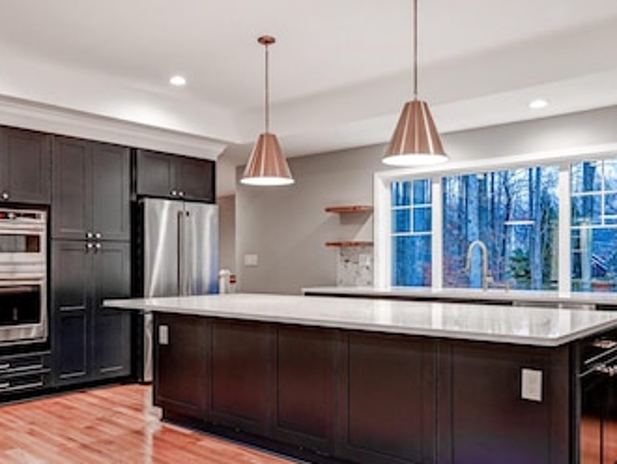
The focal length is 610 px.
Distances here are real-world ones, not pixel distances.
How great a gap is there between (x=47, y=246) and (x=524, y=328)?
3.94 metres

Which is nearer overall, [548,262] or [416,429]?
[416,429]

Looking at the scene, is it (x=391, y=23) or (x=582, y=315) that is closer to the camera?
(x=582, y=315)

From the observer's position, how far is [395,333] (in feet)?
9.57

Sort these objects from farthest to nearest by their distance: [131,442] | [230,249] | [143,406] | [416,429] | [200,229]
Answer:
[230,249]
[200,229]
[143,406]
[131,442]
[416,429]

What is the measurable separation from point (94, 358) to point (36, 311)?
0.66m

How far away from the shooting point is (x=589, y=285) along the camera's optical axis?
16.6 feet

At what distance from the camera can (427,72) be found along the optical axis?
4779 mm

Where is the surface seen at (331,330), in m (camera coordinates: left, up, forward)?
(-0.12, -0.52, 3.19)

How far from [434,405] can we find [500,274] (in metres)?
3.06

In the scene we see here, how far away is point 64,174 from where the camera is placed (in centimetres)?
519

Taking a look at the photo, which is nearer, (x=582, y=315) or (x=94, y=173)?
(x=582, y=315)

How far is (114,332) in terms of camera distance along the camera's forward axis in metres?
5.45

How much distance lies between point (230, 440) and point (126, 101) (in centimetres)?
309

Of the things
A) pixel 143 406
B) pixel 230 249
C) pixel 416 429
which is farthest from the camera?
pixel 230 249

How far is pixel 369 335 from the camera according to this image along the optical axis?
3.04 metres

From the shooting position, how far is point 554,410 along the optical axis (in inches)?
95.8

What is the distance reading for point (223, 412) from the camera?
3.72m

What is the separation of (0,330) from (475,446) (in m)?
3.76

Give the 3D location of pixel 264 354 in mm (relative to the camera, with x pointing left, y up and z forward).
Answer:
(255, -715, 3503)

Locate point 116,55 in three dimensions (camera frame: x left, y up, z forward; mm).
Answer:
(1408, 1286, 4574)

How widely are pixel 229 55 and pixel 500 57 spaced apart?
6.37ft

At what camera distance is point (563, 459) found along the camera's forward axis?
7.90ft
